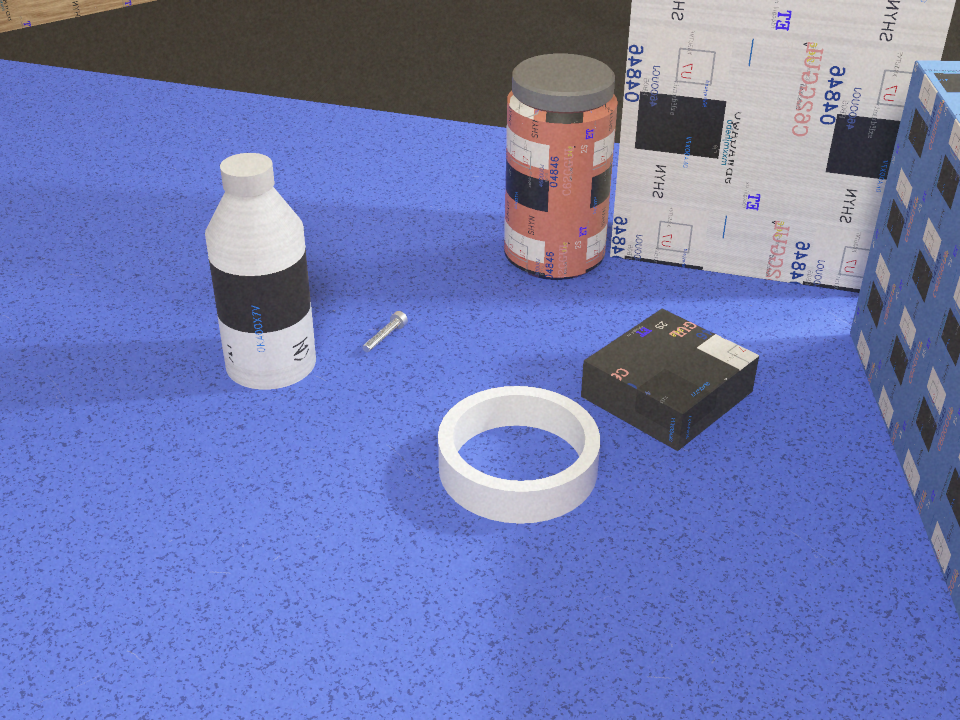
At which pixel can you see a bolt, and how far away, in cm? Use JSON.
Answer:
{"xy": [392, 325], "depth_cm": 78.5}

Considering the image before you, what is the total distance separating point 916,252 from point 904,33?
0.497 ft

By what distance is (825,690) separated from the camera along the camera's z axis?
0.556 metres

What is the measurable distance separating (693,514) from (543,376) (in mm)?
149

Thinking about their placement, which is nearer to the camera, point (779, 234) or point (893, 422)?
point (893, 422)

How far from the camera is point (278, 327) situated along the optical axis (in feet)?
2.346

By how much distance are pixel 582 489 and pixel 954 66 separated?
0.324 m

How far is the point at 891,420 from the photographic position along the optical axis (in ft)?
2.306

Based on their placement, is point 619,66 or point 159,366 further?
point 619,66

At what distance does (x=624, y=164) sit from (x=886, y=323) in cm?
21.6

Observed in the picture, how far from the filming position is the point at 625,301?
2.702 ft

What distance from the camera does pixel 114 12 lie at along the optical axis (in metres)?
3.400

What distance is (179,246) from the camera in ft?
2.887

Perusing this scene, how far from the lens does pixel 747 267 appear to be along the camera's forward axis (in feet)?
2.773

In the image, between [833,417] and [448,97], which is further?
[448,97]

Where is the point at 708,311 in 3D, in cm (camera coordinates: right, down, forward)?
(16.0, -3.4, 81.4)

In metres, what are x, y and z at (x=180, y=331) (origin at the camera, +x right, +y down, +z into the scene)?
(-0.203, -0.019, 0.791)

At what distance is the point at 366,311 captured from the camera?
81.2 cm
